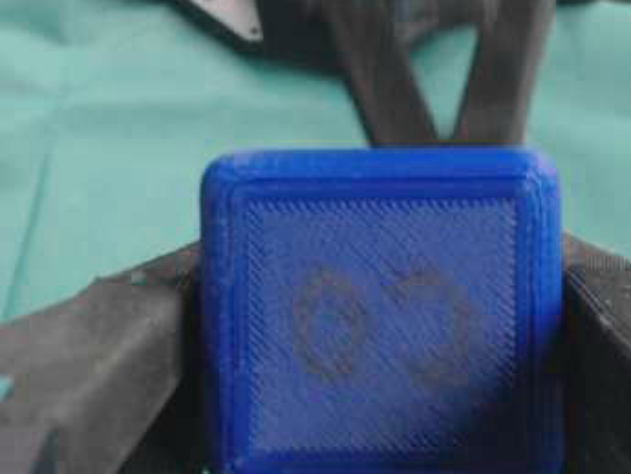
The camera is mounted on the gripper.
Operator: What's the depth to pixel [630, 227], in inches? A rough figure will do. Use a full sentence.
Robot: Seen from the camera, pixel [630, 227] lies at a depth of 22 in.
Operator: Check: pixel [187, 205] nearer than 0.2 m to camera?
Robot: nope
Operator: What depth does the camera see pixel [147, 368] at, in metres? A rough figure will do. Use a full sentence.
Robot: The camera is separated from pixel [147, 368] by 0.12 m.
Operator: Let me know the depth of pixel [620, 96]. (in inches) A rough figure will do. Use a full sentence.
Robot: The z-distance from the camera to pixel [620, 96] is 24 in.
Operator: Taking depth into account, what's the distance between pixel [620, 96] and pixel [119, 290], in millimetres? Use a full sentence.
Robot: The 3D distance between pixel [620, 96] and pixel [119, 290] comes to 525 mm.
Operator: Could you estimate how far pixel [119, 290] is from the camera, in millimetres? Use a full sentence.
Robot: Measured from the camera, pixel [119, 290] is 135 mm away.
